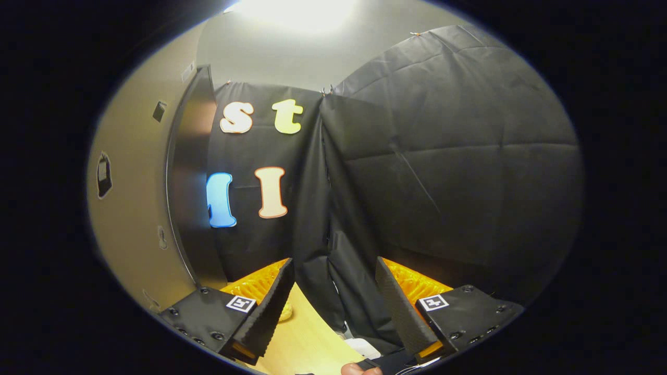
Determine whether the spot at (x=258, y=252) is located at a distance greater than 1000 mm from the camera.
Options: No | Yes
No
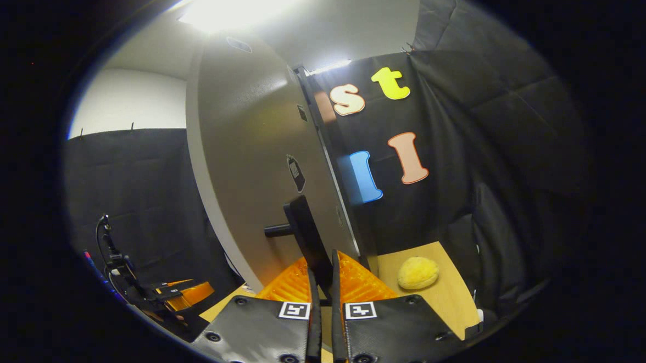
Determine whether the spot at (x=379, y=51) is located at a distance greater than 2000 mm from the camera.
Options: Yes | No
No
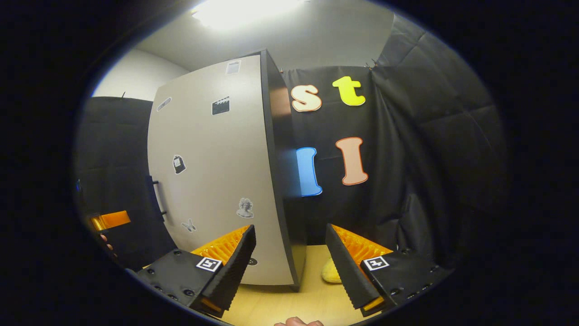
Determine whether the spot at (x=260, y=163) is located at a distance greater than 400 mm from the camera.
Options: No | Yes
No
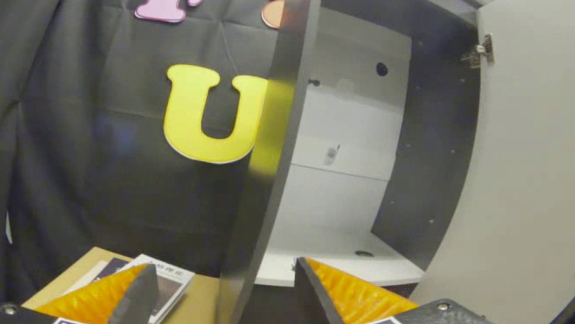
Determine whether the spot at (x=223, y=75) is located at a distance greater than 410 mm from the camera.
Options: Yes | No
Yes
